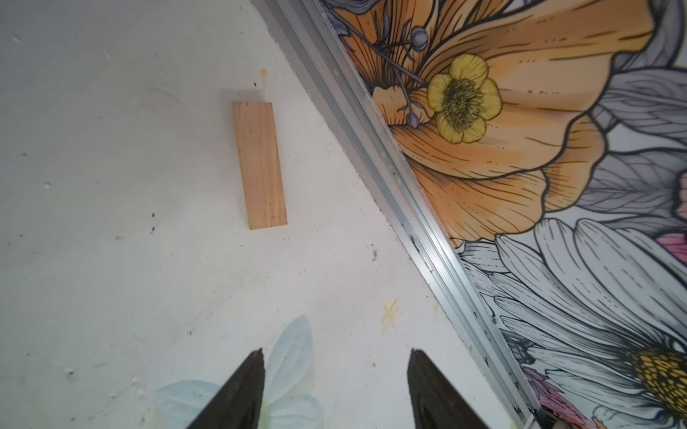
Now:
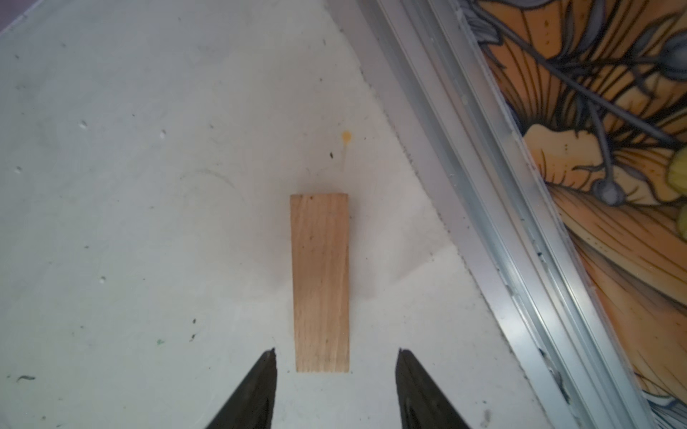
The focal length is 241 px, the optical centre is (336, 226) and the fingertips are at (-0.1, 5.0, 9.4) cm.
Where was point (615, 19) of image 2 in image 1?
[393, 21]
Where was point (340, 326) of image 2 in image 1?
[278, 192]
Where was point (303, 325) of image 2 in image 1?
[252, 194]
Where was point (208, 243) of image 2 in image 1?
[160, 148]
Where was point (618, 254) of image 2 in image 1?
[425, 159]
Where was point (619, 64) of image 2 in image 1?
[399, 45]
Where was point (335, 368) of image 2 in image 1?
[278, 223]
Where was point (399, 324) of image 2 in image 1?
[315, 200]
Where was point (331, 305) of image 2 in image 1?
[270, 178]
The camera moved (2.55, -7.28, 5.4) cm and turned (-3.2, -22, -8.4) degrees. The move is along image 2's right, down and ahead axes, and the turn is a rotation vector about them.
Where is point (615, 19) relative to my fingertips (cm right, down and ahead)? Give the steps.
Match in image 1: (393, 21)
Lens distortion: small, but non-square pixels can throw off triangulation
Depth ≈ 9.2 cm
Right of the camera ≈ 10.7 cm
Down from the camera ≈ -7.4 cm
From the fingertips = (right, down, depth) - fingertips = (10.7, -7.4, 9.2) - (-0.1, 5.0, 9.4) = (10.8, -12.4, -0.2) cm
Between the fingers? no
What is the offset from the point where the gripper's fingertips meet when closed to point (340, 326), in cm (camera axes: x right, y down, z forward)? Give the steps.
Match in image 1: (278, 192)
Lens distortion: small
Corrected for the turn = (278, 192) rotated by (3.2, 22, 8.4) degrees = (378, 177)
Disparity in y = 177 - 326 = -149 px
Pixels from centre = 177 - 226 = -49 px
Depth = (focal length × move down - pixels from centre × move ahead) / disparity = (241 × (-7.28) - (-49) × 5.4) / (-149) = (-1754.48 - (-264.6)) / (-149) = -1489.88 / (-149) = 10.0 cm
Right of the camera ≈ 0.2 cm
Down from the camera ≈ 3.8 cm
From the fingertips = (right, down, depth) - fingertips = (0.2, 3.8, 10.0) - (-0.1, 5.0, 9.4) = (0.3, -1.2, 0.6) cm
Between the fingers? maybe
